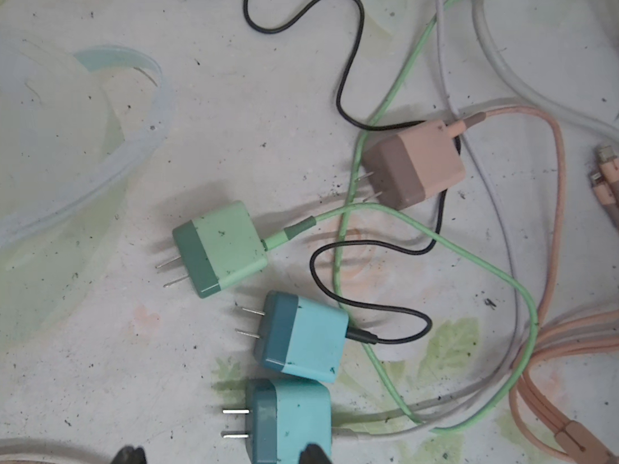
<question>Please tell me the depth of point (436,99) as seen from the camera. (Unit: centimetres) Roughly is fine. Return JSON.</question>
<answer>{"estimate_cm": 29}</answer>
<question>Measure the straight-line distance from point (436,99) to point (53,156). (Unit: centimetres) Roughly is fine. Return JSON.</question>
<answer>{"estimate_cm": 26}</answer>
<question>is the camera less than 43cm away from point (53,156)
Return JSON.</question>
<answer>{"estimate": true}</answer>
